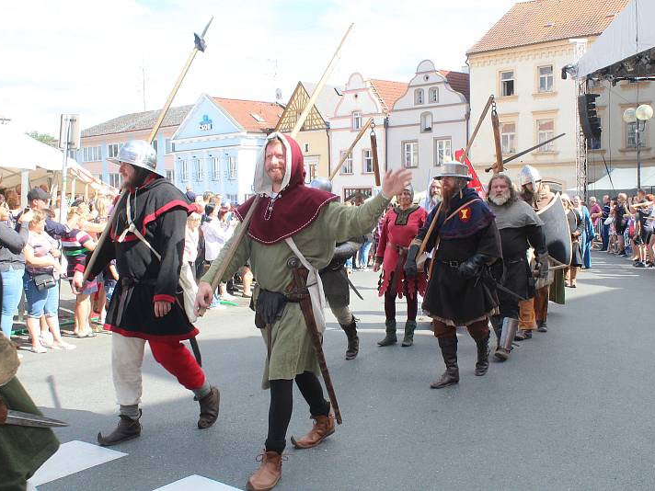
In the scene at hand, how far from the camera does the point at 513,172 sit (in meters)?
38.8

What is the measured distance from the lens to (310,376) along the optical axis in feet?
13.9

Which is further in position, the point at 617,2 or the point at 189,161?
the point at 189,161

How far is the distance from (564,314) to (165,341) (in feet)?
21.9

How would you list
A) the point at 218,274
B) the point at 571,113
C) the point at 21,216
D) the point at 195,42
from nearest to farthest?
the point at 218,274
the point at 195,42
the point at 21,216
the point at 571,113

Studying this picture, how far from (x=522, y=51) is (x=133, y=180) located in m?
35.5

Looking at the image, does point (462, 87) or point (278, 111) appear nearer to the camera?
point (462, 87)

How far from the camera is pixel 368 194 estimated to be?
137 feet

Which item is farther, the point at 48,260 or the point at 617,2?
the point at 617,2

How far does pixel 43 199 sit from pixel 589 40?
1281 inches

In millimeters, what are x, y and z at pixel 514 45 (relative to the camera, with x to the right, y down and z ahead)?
(9790, -10463, 36826)

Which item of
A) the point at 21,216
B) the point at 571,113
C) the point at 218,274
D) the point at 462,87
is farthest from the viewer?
the point at 462,87

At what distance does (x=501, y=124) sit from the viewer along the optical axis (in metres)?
38.3

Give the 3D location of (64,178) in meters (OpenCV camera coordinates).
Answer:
(-3.76, -0.95, 10.07)

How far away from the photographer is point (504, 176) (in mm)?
6932

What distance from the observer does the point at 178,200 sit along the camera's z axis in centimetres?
451

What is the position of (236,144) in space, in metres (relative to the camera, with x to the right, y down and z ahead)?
(-6.80, -7.55, 52.77)

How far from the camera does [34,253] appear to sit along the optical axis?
24.8 feet

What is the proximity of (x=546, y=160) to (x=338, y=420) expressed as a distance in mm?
34437

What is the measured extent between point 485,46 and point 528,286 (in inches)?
1323

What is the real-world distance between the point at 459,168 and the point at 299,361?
2761 millimetres

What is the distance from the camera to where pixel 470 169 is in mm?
8948

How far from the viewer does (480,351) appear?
6.24 meters
